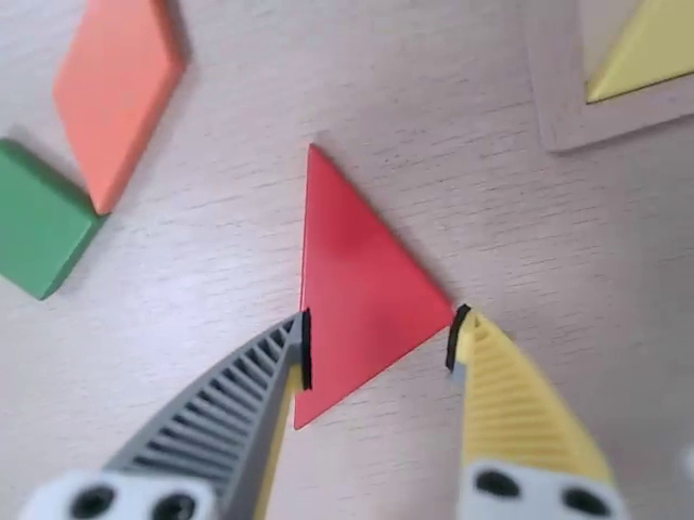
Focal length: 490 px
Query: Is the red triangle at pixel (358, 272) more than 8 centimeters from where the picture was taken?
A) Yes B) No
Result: A
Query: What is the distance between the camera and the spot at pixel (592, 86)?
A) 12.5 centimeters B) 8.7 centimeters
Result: A
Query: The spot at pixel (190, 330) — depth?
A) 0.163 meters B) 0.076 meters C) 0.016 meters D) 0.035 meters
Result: A
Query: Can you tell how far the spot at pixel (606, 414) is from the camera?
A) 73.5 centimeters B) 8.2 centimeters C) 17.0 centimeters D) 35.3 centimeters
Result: C
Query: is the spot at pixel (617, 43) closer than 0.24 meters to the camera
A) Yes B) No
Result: A
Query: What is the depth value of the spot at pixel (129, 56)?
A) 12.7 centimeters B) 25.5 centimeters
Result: A
